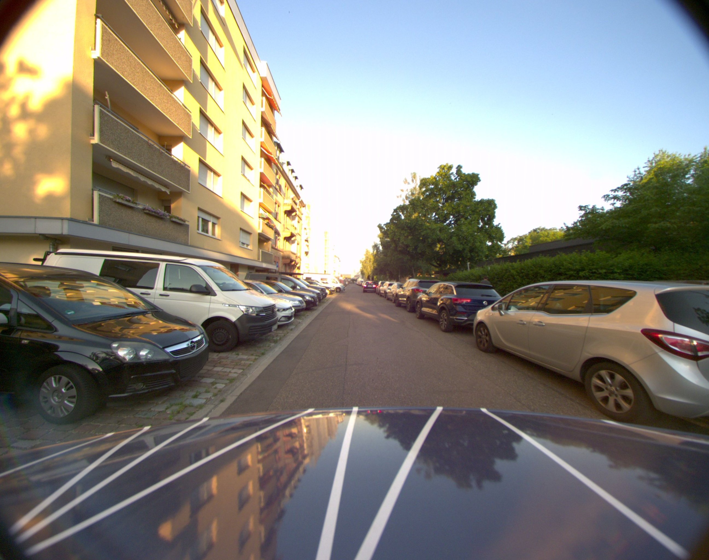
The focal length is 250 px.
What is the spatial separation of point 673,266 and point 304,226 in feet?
134

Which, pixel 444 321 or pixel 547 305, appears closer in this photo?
pixel 547 305

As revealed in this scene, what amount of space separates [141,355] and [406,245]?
2212 centimetres

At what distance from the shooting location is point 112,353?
9.19 ft

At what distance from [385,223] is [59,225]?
77.7 ft

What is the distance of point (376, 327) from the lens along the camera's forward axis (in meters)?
8.77

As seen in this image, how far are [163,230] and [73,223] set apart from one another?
10.5ft

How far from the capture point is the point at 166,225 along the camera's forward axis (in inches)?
430

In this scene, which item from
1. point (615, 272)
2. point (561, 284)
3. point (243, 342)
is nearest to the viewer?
point (243, 342)

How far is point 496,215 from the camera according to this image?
2427cm

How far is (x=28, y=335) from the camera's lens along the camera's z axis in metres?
2.58

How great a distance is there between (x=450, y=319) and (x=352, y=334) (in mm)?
2875

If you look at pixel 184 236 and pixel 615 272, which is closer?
pixel 615 272

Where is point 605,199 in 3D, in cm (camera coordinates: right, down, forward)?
(1051, -351, 1050)

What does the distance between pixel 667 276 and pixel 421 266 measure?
97.2 feet

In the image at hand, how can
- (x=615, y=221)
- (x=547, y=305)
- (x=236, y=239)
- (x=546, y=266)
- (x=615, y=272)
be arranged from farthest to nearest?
(x=236, y=239)
(x=615, y=221)
(x=546, y=266)
(x=615, y=272)
(x=547, y=305)

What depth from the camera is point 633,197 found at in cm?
1039

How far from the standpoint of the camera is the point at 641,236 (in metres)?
10.2

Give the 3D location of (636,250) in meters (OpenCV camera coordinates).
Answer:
(10.93, -1.24, 9.70)

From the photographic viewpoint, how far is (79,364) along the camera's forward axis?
260cm

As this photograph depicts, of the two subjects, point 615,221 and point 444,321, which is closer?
point 444,321

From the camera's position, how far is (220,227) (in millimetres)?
16007

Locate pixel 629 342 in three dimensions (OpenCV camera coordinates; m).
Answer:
(2.90, 0.63, 2.64)
